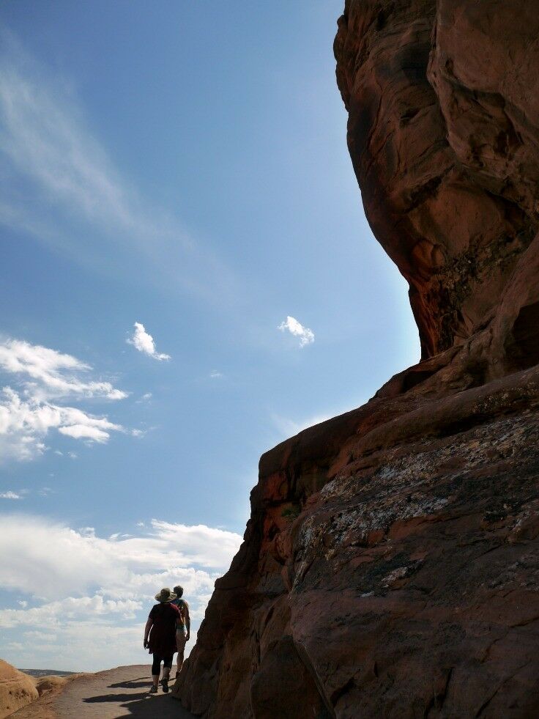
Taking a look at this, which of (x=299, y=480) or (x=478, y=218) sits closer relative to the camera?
(x=299, y=480)

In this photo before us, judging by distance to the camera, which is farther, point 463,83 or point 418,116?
point 418,116

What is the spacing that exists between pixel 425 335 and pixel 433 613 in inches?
655

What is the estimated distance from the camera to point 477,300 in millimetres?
15406

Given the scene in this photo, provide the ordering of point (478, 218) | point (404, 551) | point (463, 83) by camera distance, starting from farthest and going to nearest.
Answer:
point (478, 218) > point (463, 83) > point (404, 551)

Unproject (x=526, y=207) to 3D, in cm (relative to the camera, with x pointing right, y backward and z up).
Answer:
(603, -1320, 355)

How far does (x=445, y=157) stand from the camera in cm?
1523

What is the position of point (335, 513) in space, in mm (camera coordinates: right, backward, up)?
(733, -6227, -1700)

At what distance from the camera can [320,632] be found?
454cm

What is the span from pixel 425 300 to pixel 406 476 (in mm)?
13377

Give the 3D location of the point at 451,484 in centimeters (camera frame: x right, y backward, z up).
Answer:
(169, -523, -116)

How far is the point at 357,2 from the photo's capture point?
1928 cm

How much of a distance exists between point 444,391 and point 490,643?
281 inches

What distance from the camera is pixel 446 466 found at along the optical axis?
18.7 ft

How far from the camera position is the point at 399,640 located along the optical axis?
3.95m

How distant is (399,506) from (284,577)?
2.56m

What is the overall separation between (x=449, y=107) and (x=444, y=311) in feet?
20.5

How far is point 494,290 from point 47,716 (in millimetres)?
13596

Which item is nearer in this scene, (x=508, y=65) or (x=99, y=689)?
(x=508, y=65)

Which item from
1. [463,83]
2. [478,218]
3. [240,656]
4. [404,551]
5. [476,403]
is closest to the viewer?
[404,551]

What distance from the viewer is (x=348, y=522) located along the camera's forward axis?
5887 millimetres

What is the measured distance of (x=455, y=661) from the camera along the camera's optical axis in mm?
3449

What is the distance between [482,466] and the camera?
5.23m
